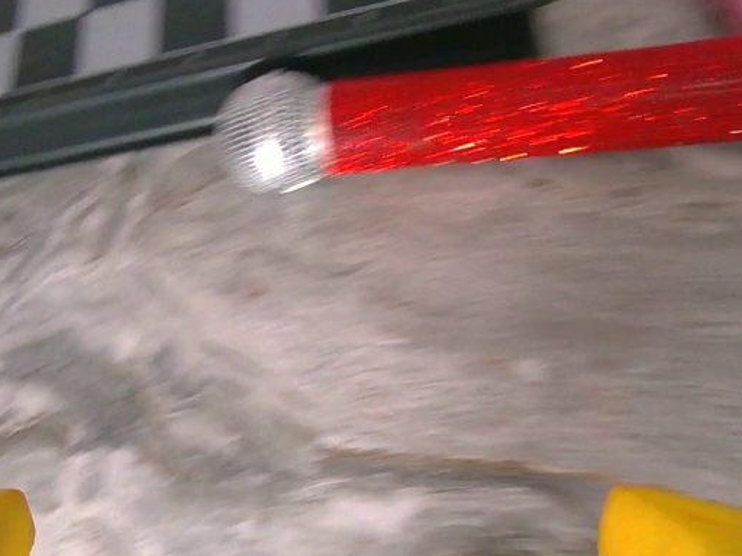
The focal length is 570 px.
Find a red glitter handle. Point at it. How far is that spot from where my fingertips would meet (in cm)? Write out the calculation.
Where the fingertips would meet: at (312, 523), depth ≈ 9.3 cm
Red glitter handle: at (692, 91), depth ≈ 20.6 cm
Ahead = object depth - fingertip depth = 20.6 - 9.3 = 11.3 cm
Right of the fingertips ≈ 14.1 cm
Down from the fingertips ≈ -11.5 cm
Distance = √(ahead² + right² + down²) = √(11.3² + 14.1² + (-11.5)²) = 21.4 cm
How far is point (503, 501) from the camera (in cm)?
20.9
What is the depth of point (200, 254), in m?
0.274
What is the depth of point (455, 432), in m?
0.220
